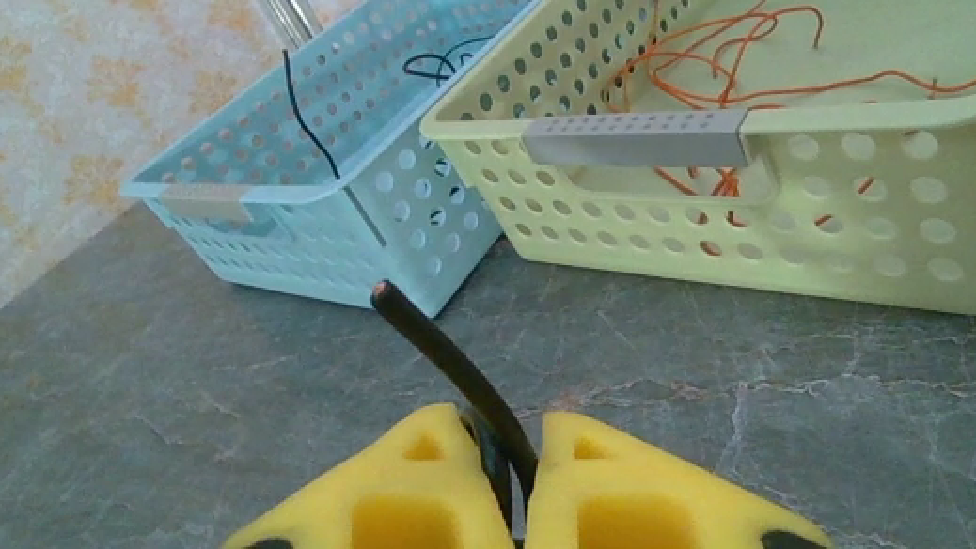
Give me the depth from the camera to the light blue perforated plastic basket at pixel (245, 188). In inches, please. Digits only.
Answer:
12.5
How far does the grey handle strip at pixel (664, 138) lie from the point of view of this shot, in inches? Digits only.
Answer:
8.5
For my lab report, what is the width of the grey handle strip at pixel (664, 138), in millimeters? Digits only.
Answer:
16
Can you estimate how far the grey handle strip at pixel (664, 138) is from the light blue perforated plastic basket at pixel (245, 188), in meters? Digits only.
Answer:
0.190
